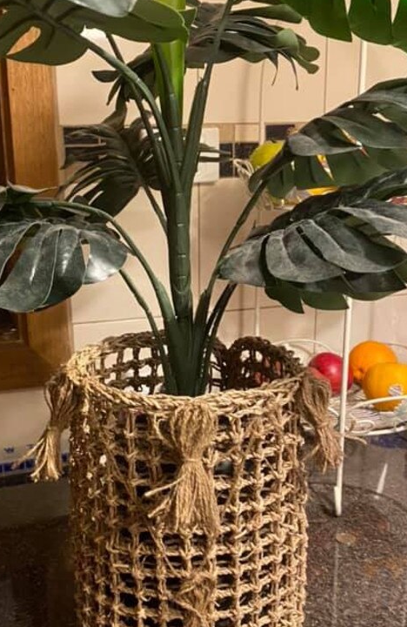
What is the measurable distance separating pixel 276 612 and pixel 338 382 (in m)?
0.51

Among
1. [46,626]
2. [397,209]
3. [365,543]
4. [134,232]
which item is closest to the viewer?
[397,209]

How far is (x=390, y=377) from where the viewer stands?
1177 millimetres

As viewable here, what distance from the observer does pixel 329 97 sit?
1.27 metres

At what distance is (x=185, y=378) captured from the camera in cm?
75

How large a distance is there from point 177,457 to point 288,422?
0.12 meters

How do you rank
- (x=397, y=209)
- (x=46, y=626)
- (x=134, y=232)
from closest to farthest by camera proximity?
1. (x=397, y=209)
2. (x=46, y=626)
3. (x=134, y=232)

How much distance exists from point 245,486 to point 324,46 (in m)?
0.81

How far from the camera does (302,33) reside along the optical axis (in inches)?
47.9

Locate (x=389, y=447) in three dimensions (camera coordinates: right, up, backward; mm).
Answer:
(312, -224, -1305)

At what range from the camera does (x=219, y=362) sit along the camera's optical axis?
919 mm

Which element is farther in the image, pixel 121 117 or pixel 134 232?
pixel 134 232

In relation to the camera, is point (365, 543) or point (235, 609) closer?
point (235, 609)

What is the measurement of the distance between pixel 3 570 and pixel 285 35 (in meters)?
0.71

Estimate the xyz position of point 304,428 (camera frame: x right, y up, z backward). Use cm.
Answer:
(10, -11, -75)

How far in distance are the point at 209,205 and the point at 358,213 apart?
62cm

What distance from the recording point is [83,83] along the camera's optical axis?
112cm

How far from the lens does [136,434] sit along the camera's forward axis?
2.20ft

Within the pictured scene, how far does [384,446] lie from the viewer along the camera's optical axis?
131 centimetres

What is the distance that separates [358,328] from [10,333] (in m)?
0.60

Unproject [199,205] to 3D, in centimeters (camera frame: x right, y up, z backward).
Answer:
(-1, 17, -123)

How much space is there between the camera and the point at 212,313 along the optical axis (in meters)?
0.77

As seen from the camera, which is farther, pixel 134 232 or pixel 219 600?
pixel 134 232
